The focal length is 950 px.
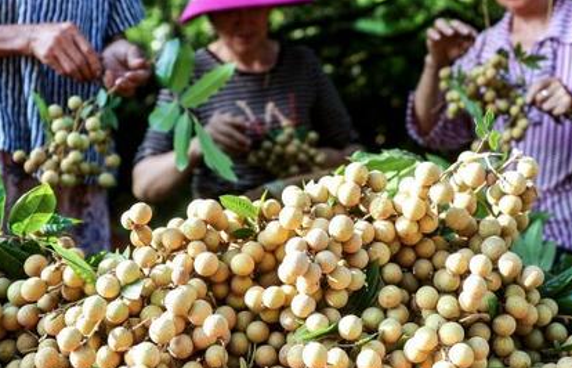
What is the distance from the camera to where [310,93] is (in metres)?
3.09

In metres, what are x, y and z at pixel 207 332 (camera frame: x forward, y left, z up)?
(1.18, 0.09, -0.18)

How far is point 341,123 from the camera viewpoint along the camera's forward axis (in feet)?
10.4

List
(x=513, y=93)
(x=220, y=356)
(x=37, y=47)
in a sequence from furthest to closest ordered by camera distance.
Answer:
1. (x=513, y=93)
2. (x=37, y=47)
3. (x=220, y=356)

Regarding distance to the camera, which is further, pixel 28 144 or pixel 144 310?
pixel 28 144

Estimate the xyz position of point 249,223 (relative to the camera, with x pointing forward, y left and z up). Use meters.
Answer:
(1.30, 0.05, -0.05)

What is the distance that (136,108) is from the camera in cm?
446

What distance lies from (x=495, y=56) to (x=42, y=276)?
4.80 feet

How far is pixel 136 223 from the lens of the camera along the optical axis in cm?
127

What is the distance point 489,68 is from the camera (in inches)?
92.9

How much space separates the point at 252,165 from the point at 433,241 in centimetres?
159

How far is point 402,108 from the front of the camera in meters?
4.85

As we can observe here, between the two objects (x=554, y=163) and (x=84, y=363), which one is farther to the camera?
(x=554, y=163)

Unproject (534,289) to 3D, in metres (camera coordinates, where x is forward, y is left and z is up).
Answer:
(1.29, -0.34, -0.15)

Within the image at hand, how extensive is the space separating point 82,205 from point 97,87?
260mm

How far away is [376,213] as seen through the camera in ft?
4.22

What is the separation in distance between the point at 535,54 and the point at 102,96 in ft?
3.80

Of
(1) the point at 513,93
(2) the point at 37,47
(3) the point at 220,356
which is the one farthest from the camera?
(1) the point at 513,93

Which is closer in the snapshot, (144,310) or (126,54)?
(144,310)

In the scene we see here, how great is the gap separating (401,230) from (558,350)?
11.3 inches

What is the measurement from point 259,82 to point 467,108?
825 mm

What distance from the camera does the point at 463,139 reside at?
266 centimetres

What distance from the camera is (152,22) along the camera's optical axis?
7.79 meters
